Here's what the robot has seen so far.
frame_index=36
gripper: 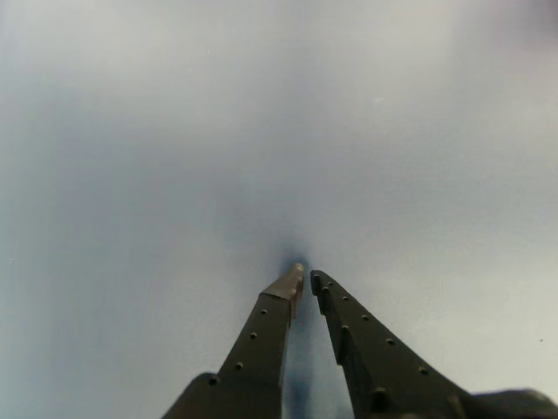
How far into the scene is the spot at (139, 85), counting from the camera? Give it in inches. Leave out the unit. 5.5
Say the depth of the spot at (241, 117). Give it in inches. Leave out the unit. 5.3
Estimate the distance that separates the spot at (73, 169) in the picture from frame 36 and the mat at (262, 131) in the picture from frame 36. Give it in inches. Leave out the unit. 4.9
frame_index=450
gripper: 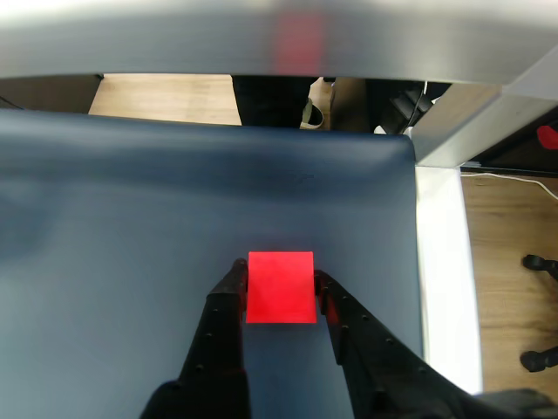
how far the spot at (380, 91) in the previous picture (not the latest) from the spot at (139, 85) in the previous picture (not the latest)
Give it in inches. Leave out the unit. 6.1
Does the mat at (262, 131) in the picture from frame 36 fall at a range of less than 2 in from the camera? Nope.
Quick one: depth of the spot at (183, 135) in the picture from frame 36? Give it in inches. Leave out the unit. 5.3
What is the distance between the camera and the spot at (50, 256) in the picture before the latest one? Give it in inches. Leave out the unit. 5.2
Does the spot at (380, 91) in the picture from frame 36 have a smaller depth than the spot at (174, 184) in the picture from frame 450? Yep.
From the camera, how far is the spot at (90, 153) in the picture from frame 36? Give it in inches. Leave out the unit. 5.4
